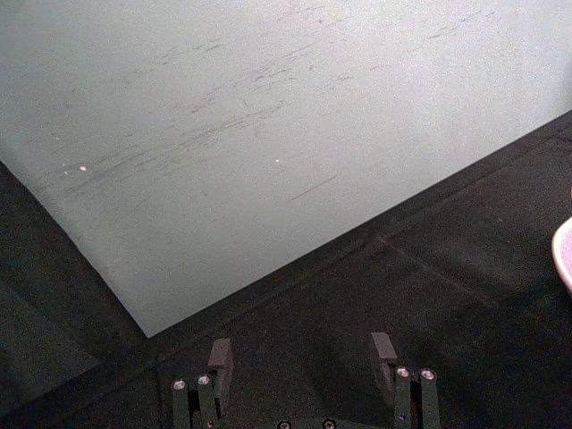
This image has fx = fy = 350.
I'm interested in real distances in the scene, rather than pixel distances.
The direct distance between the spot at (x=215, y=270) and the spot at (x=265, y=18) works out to 0.497 m.
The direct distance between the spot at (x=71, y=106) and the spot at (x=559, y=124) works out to 0.729 m.
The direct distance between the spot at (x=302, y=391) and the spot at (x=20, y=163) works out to 0.574 m.
